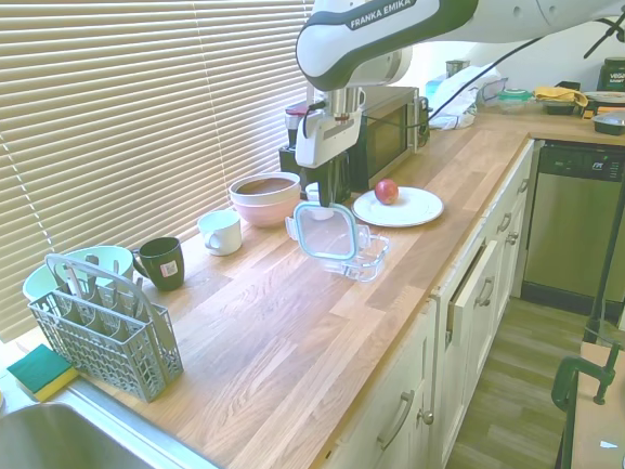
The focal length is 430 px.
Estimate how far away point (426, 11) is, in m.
0.45
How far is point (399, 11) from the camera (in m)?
0.47
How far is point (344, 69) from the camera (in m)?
0.54
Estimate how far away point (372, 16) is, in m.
0.49
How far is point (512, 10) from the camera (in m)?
0.43
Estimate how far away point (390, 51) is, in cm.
49.6
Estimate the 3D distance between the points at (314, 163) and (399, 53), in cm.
20.3
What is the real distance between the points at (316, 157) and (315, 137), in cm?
3.4
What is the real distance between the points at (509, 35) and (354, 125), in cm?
37.5
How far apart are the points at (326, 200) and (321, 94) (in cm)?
20.0
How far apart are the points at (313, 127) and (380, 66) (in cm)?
13.7
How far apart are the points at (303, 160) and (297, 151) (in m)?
0.02
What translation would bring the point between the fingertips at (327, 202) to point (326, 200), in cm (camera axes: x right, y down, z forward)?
-0.2, -0.2, -0.9
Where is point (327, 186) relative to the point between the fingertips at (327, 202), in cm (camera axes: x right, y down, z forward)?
0.1, -2.7, -2.8
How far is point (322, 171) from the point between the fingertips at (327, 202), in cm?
6.7
